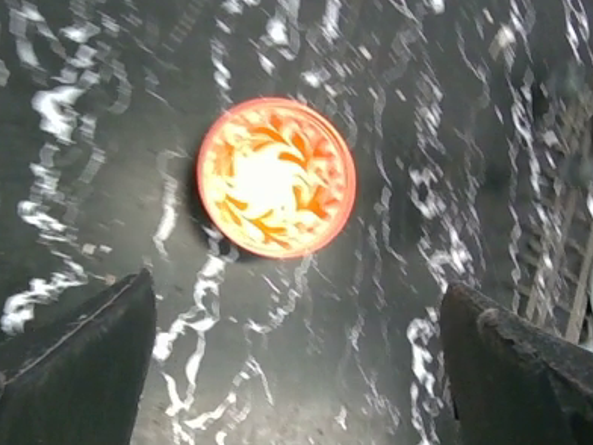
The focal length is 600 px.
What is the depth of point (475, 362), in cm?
11.9
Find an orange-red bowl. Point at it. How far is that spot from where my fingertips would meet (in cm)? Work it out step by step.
Where the fingertips would meet: at (294, 291), depth ~ 14.9 cm
Orange-red bowl: at (277, 174), depth ~ 47.2 cm
Forward = object depth - fingertip depth = 47.2 - 14.9 = 32.3 cm
Right of the fingertips ~ -1.8 cm
Down from the fingertips ~ -5.2 cm
Straight-line distance = sqrt(forward**2 + right**2 + down**2) = sqrt(32.3**2 + (-1.8)**2 + (-5.2)**2) = 32.8 cm
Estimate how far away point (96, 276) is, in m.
0.44
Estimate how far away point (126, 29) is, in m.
0.46
